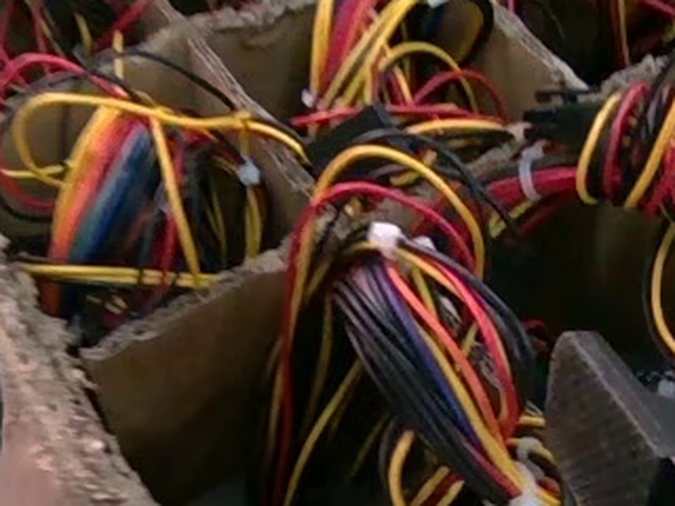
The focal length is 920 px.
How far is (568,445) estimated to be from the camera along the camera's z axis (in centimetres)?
14.5

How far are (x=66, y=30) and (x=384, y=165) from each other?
13.3 cm

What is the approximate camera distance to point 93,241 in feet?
0.693

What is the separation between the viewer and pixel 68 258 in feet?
0.701

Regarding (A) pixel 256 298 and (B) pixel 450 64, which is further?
(B) pixel 450 64

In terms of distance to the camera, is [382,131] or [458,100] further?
[458,100]

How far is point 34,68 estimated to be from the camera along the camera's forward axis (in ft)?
0.780

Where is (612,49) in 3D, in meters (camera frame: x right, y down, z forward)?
(0.080, -0.060, 0.291)

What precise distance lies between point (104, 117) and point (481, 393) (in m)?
0.106

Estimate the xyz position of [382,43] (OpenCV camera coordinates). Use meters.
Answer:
(0.011, -0.053, 0.241)

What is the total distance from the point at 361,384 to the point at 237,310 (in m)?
0.039

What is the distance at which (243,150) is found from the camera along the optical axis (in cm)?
24.3

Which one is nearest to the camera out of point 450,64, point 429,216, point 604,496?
point 604,496

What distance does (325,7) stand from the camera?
24.1 cm

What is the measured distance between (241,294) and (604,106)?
0.299 feet

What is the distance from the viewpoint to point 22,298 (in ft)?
0.676

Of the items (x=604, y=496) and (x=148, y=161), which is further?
(x=148, y=161)

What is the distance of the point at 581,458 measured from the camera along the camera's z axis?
14.0cm

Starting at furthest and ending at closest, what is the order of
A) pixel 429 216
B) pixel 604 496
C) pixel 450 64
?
pixel 450 64 → pixel 429 216 → pixel 604 496

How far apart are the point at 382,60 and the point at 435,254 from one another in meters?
0.076

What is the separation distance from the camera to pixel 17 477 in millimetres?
185

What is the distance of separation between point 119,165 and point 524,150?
0.325ft

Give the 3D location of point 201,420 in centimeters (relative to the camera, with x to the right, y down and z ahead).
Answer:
(-3.6, 4.4, 23.9)
